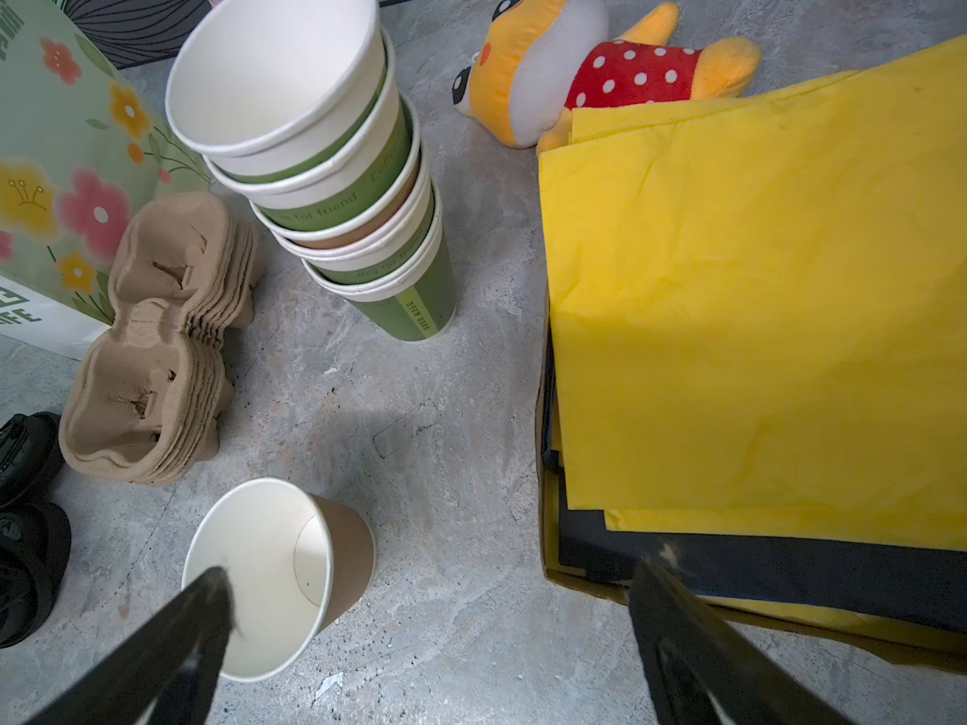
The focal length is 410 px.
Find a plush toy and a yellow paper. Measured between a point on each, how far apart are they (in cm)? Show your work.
Plush toy: pixel (548, 66), depth ≈ 29.6 cm
Yellow paper: pixel (770, 260), depth ≈ 21.9 cm
Gap in the image plane ≈ 17.7 cm
Depth gap = 29.6 − 21.9 = 7.7 cm
Straight-line distance = √(gap in the image plane² + depth gap²) = √(17.7² + 7.7²) = 19.3 cm
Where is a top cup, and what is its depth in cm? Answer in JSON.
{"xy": [278, 71], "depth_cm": 17.7}
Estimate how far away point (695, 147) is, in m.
0.23
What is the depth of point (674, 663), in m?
0.07
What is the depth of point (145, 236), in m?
0.34
